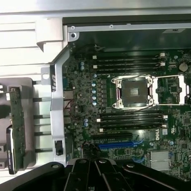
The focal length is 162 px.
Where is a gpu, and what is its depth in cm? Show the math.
Position in the image: (15, 132)
Edge pixels: (15, 87), (15, 173)
Size in the image = 173 - 87 = 86 px
Real size ≈ 16.7 cm
Depth = focal length × real size / size in the image = 162 × 16.7 / 86 = 31.5 cm
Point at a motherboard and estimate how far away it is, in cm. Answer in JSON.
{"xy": [132, 107], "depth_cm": 36.2}
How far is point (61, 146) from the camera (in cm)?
21.2
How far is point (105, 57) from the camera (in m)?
0.35
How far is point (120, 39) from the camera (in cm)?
26.8
